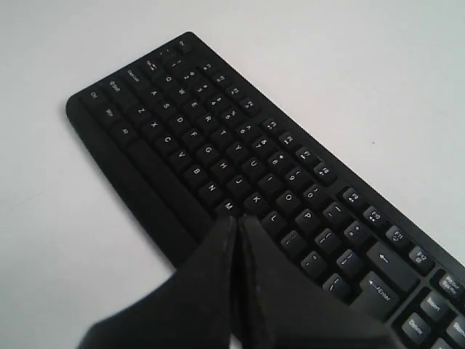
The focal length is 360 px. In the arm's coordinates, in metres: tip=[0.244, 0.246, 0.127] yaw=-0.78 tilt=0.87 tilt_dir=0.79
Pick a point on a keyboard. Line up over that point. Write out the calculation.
Keyboard: pixel (192, 147)
Going straight down, the gripper lands at: (227, 312)
Gap right in the image ≈ -0.029 m
Gap up in the image ≈ 0.118 m
Image right, in the arm's axes = (cos(yaw), sin(yaw)) = (cos(-0.78), sin(-0.78)) = (0.711, -0.703)
Image up, in the arm's axes = (-sin(yaw), cos(yaw)) = (0.703, 0.711)
Move = gap right * image right + gap up * image up = -0.029 * (0.711, -0.703) + 0.118 * (0.703, 0.711) = (0.062, 0.104) m
Target = tip + move = (0.244, 0.246) + (0.062, 0.104) = (0.306, 0.350) m
Distance to move = sqrt(0.062^2 + 0.104^2) = 0.121 m
Lined up before moving (within 0.02 m)? 0.121 >= 0.02, so no
